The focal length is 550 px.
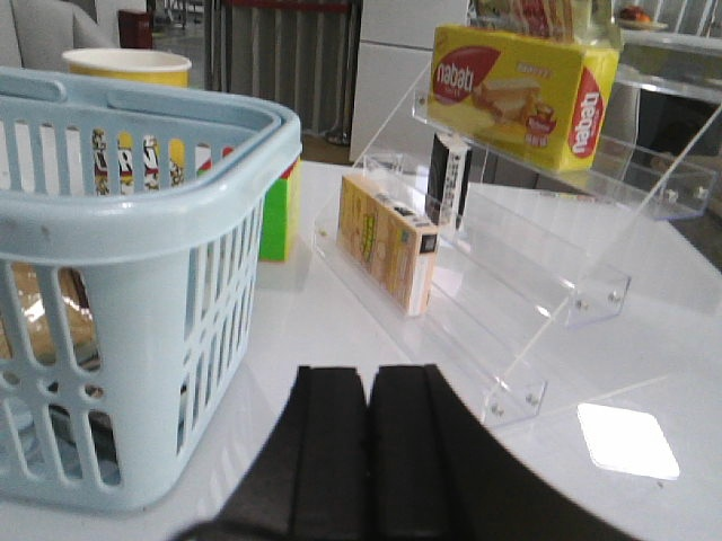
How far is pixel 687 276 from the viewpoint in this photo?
65.3 cm

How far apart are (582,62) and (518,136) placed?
8.1 cm

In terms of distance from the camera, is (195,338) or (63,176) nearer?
(195,338)

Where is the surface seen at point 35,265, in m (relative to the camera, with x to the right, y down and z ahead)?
(-0.120, 0.003, 0.209)

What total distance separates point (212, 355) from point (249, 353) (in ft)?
0.37

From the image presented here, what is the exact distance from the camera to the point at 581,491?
0.34 meters

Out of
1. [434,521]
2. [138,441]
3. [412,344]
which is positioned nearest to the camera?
[434,521]

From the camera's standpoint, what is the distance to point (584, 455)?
0.37m

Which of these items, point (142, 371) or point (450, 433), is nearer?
point (450, 433)

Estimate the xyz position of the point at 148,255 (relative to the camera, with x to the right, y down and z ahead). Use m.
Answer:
(-0.075, -0.001, 0.199)

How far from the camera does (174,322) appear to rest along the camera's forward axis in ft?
0.81

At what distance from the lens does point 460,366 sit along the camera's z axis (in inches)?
17.66

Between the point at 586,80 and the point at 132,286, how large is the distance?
351mm

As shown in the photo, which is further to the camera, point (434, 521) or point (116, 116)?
point (116, 116)

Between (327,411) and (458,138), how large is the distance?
0.44 metres

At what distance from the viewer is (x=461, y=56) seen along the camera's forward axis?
1.719 feet

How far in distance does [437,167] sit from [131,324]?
0.33 meters

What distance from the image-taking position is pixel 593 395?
431 mm

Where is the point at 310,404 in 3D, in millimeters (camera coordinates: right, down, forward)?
(-8, 26, 98)

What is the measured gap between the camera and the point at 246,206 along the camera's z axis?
0.799 ft

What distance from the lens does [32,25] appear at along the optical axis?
1543mm

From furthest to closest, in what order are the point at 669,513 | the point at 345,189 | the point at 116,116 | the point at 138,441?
the point at 345,189 > the point at 116,116 > the point at 669,513 > the point at 138,441

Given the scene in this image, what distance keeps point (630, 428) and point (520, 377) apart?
8.3 centimetres
